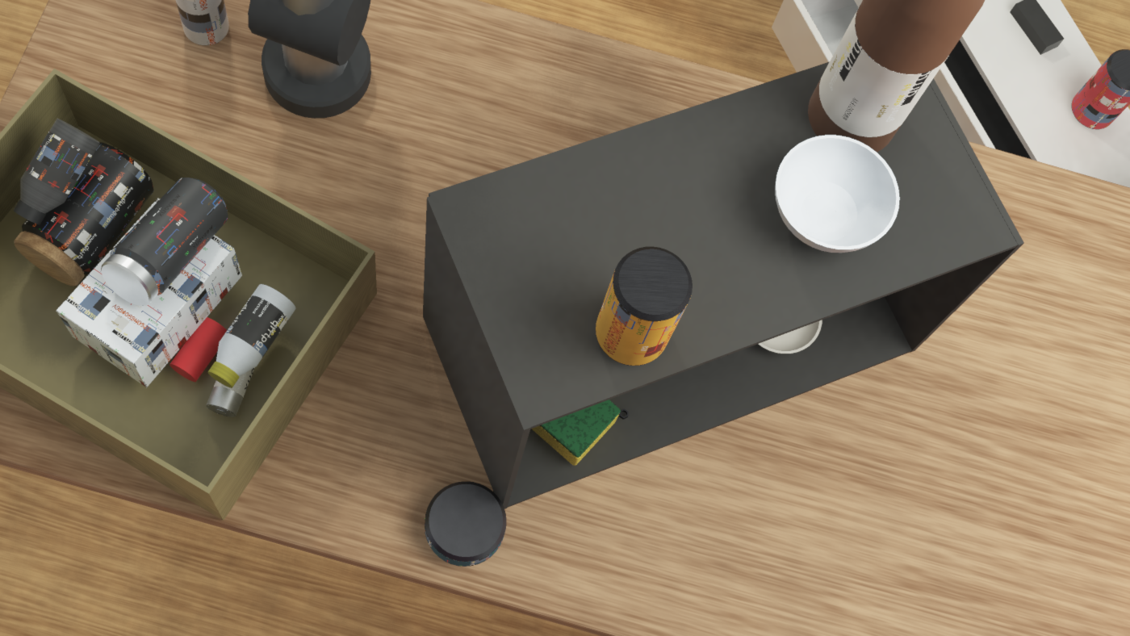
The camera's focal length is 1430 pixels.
The spot at (818, 295) is at a depth of 1.32 metres.
The range from the camera to the spot at (124, 212) is 1.54 metres.
The distance between the lens and the jar seen at (165, 241) is 1.44 metres.
From the bowl seen at (836, 194) to the box seen at (154, 323) it is 0.69 metres.
Of the bowl seen at (836, 194) and the spot at (417, 248), nearest the camera position is the bowl seen at (836, 194).
The range from the camera to the box seen at (154, 323) is 1.46 metres.
Looking through the camera, the spot at (667, 307) is about 1.17 metres away.
The photo places the spot at (505, 479) at a depth of 1.43 metres.
